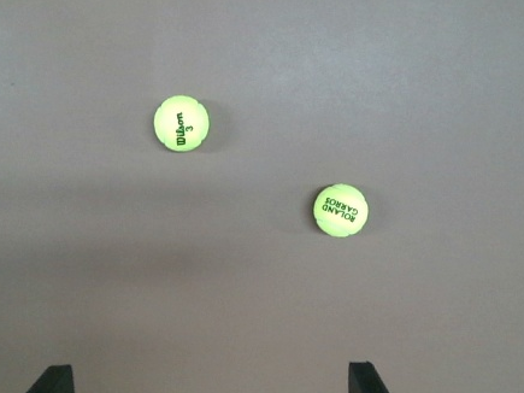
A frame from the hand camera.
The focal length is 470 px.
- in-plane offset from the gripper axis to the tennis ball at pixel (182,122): 5.7 centimeters left / 10.8 centimeters up.
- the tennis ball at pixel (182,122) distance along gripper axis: 41.3 centimeters.
